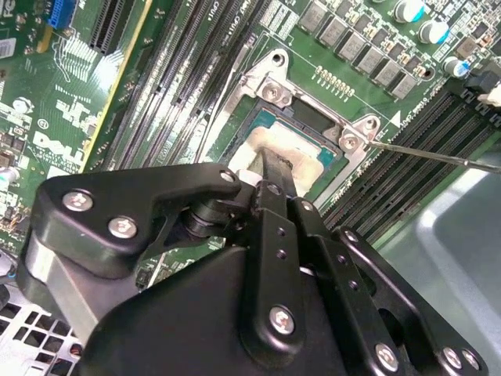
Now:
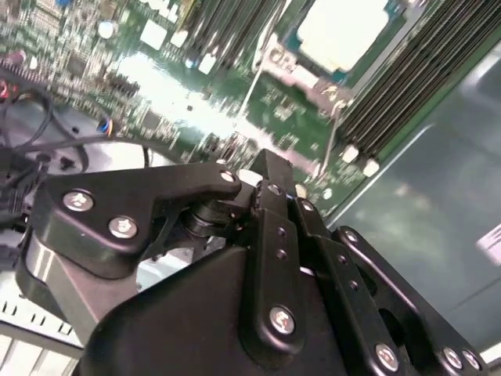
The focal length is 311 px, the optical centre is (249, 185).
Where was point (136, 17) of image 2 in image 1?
[37, 163]
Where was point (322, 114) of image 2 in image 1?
hidden
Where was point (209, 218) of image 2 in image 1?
moved
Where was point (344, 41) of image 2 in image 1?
hidden
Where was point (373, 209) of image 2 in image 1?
hidden
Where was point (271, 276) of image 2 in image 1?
on the gripper
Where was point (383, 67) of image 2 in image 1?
[326, 206]
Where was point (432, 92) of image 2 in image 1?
[384, 227]
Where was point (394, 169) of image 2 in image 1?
hidden
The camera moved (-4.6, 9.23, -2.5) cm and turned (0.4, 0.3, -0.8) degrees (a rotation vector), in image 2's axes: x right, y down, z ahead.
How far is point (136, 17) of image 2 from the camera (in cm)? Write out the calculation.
Same point in image 1: (37, 163)
Lens distortion: small
With the camera's turn undone = (37, 163) rotated by (-0.4, -0.3, 0.8) degrees = (35, 162)
Shift in y = 162 - 17 = 145 px
Pixels from centre = 162 - 185 = -23 px
Depth = (focal length * move down - pixels from centre * move ahead) / shift = (311 * 9.23 - (-23) * (-2.5)) / 145 = (2870.53 - 57.5) / 145 = 2813.03 / 145 = 19.4 cm
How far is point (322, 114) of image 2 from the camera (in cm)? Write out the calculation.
Same point in image 1: hidden, so can't triangulate
Depth by eye ~ 22.3 cm
